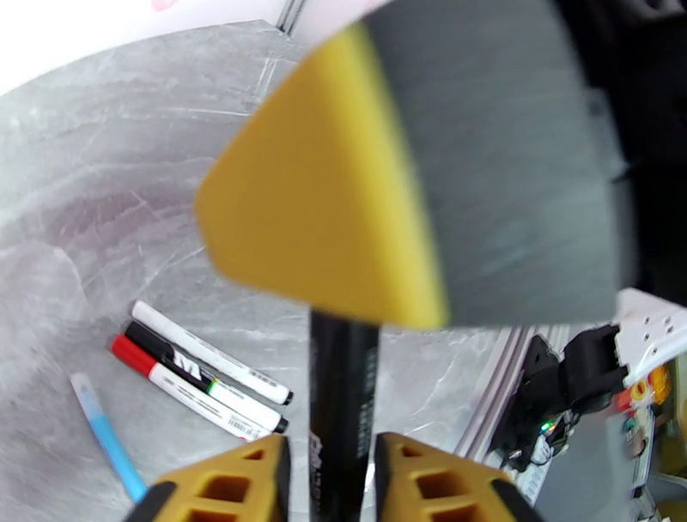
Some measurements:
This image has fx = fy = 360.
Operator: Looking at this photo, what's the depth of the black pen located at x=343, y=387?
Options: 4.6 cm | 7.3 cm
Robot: 7.3 cm
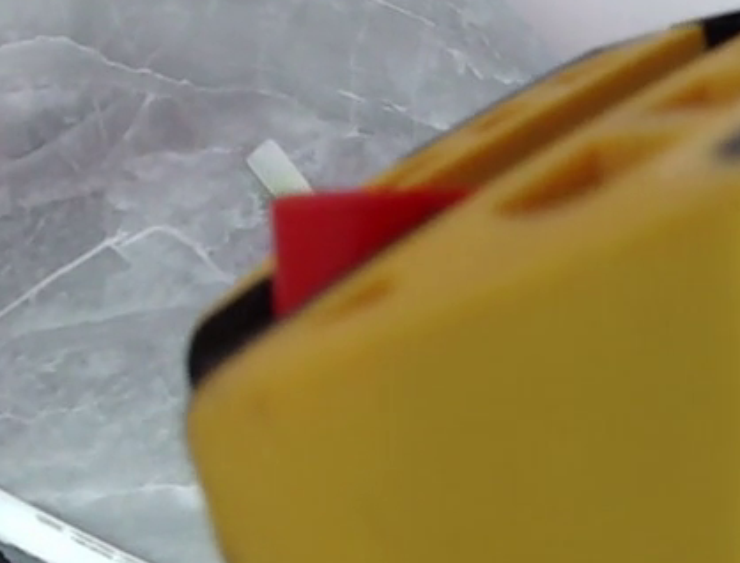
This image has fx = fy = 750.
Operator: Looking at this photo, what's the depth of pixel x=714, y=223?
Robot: 2.6 cm
